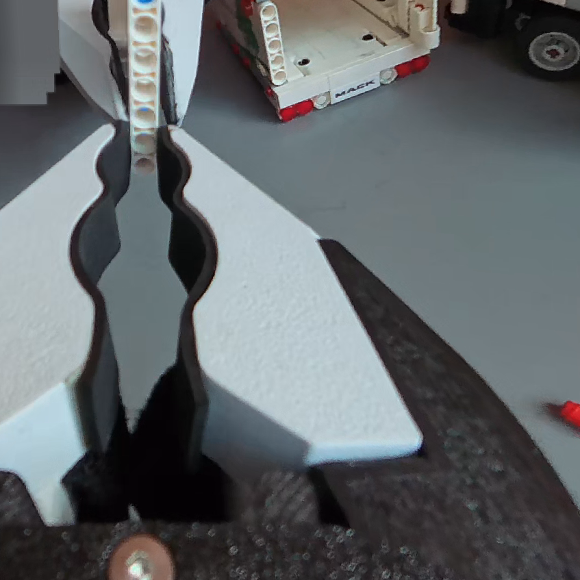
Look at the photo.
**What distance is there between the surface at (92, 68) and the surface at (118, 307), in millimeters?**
Just about 98 millimeters.

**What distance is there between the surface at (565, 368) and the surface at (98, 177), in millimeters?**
Just about 153 millimeters.

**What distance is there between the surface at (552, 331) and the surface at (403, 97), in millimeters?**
Just about 118 millimeters.

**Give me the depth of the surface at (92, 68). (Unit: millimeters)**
It's about 153 millimeters away.

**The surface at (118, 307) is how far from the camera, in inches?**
Depth: 8.5 inches.

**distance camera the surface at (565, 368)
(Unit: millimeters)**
Estimated at 195 millimeters.

